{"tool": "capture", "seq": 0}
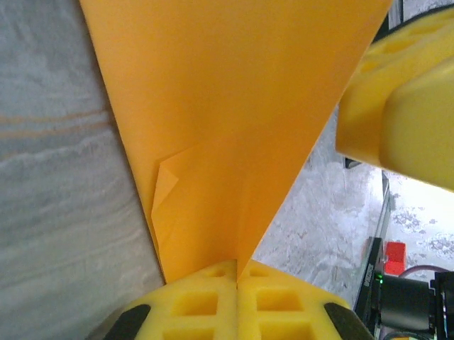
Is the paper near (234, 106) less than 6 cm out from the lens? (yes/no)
no

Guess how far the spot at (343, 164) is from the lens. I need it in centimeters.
26.6 cm

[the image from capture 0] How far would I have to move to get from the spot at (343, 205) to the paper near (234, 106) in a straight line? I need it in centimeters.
21.8 cm

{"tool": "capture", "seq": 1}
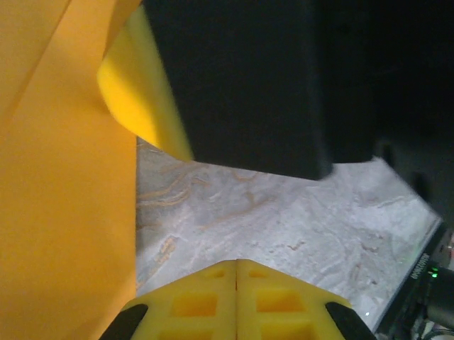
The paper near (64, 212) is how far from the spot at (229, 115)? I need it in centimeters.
6.3 cm

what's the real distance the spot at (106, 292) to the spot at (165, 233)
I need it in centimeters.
2.9 cm

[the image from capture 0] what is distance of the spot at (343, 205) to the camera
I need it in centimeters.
26.1 cm

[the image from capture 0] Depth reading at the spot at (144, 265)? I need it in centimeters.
7.7 cm

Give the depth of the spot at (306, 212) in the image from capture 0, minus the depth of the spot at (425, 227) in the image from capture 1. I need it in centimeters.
-14.5 cm

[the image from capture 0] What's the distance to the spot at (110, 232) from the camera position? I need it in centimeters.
6.8 cm

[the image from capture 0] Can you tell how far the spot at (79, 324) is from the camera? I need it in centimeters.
6.2 cm

